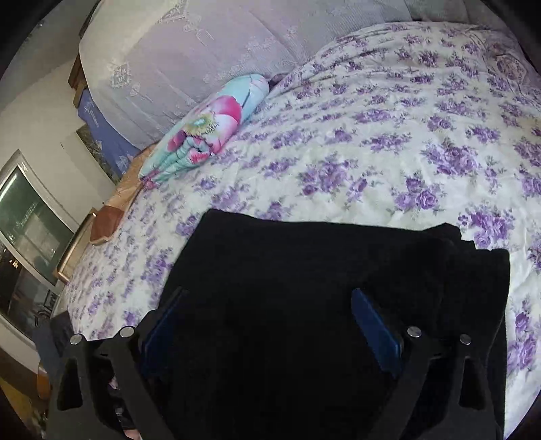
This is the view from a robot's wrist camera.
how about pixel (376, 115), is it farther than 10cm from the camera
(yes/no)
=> Yes
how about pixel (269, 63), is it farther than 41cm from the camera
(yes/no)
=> Yes
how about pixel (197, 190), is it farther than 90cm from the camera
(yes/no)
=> No
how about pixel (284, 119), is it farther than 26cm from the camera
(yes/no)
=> Yes
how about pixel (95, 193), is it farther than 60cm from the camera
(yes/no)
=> Yes
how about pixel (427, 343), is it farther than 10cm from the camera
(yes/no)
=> No
